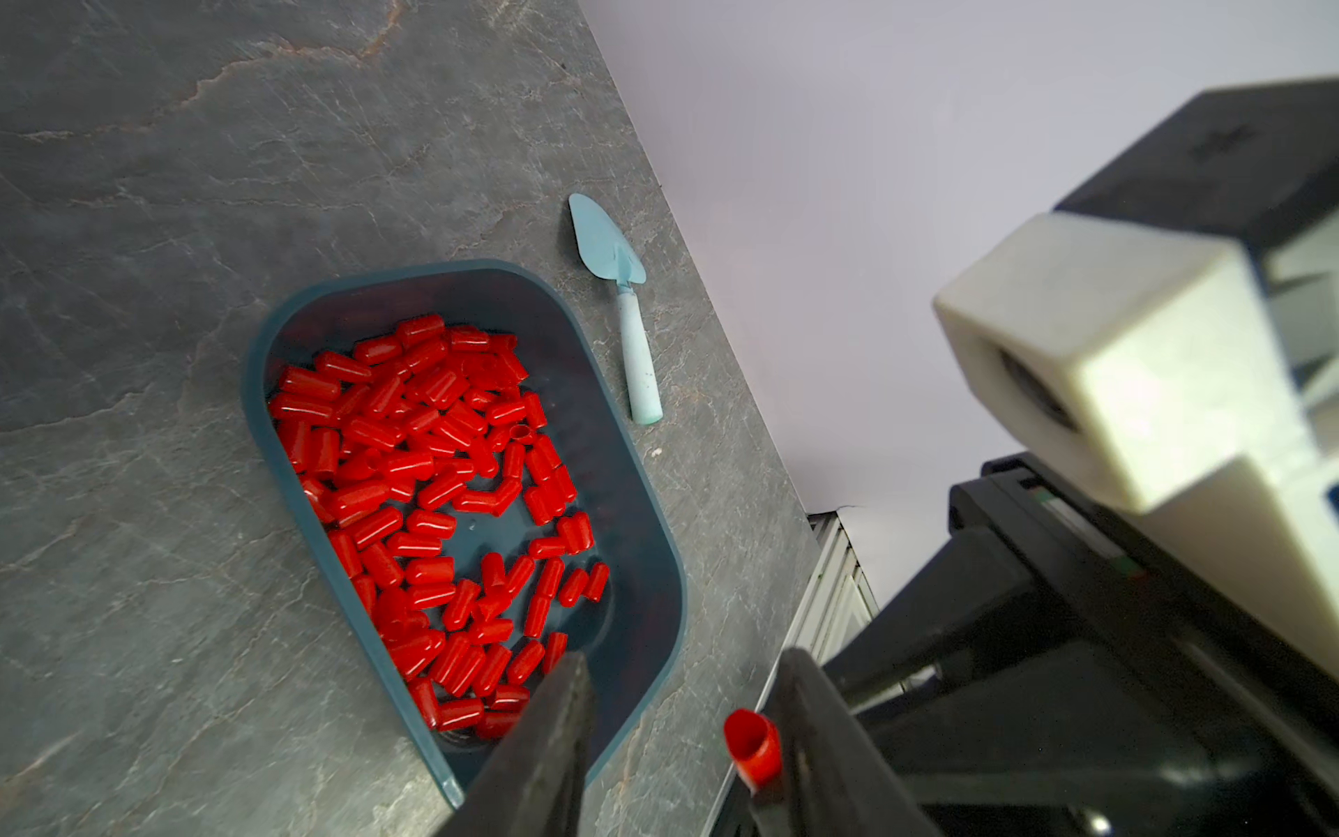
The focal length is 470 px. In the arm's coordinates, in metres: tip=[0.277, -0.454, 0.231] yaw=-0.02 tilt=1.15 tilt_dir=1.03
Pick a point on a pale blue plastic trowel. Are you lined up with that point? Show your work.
Pale blue plastic trowel: pixel (623, 303)
Where the gripper would land if lowered vertically: (354, 666)
Offset right in the picture ≈ 0.122 m
Offset up in the picture ≈ 0.247 m
Picture right, in the arm's axes = (cos(yaw), sin(yaw)) = (cos(-0.02), sin(-0.02)) = (1.000, -0.020)
Picture up, in the arm's axes = (-sin(yaw), cos(yaw)) = (0.020, 1.000)
Move = offset right * picture right + offset up * picture up = 0.122 * (1.000, -0.020) + 0.247 * (0.020, 1.000) = (0.127, 0.245) m
Target = tip + move = (0.277, -0.454) + (0.127, 0.245) = (0.404, -0.209) m
Distance to move = sqrt(0.127^2 + 0.245^2) = 0.276 m
Lined up (within 0.02 m)? 0.276 >= 0.02, so no
